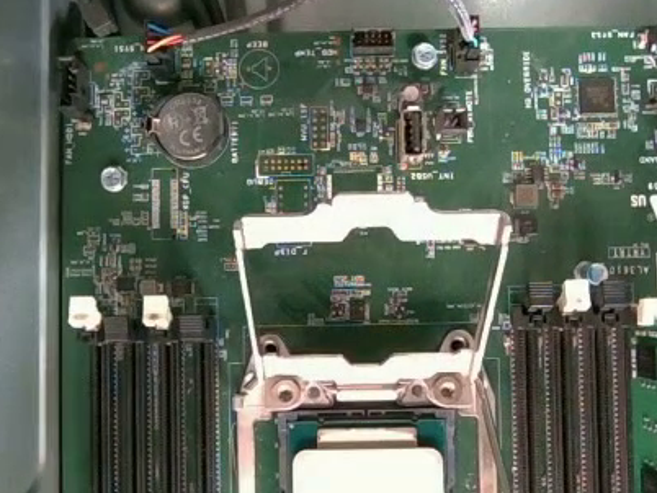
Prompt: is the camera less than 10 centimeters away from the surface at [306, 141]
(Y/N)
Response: N

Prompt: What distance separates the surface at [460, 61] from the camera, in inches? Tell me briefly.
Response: The surface at [460, 61] appears at a camera distance of 7.5 inches.

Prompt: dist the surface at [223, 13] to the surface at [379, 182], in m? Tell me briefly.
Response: The distance from the surface at [223, 13] to the surface at [379, 182] is 0.080 meters.

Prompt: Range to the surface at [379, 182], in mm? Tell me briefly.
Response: Seen from the camera, the surface at [379, 182] lies at a depth of 196 millimeters.

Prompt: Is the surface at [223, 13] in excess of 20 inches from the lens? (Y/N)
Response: N

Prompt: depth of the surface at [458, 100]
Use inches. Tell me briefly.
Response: The distance between the lens and the surface at [458, 100] is 7.8 inches.

